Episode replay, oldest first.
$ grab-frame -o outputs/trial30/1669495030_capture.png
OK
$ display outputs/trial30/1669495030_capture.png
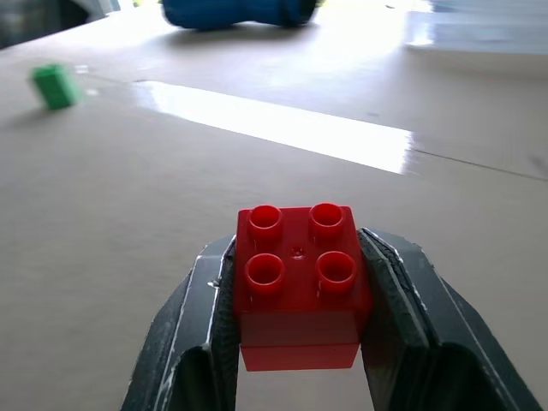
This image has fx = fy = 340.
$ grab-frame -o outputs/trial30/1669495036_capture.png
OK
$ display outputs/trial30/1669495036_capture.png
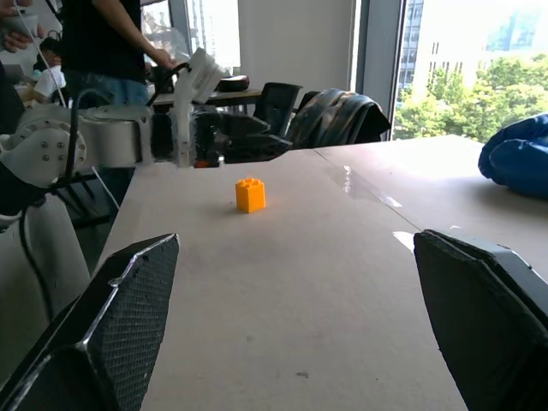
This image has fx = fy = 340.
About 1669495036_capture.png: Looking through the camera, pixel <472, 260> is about 7 cm away.
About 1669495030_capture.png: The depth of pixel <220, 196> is 24 cm.
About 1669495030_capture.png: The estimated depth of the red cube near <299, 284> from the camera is 8 cm.
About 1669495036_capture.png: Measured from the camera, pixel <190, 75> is 33 cm away.
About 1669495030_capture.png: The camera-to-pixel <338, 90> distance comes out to 34 cm.
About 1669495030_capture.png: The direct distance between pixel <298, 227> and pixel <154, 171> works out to 21 cm.
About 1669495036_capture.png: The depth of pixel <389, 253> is 38 cm.
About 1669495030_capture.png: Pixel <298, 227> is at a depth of 8 cm.
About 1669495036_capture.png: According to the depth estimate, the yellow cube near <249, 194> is 48 cm from the camera.
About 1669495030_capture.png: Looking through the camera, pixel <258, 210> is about 8 cm away.
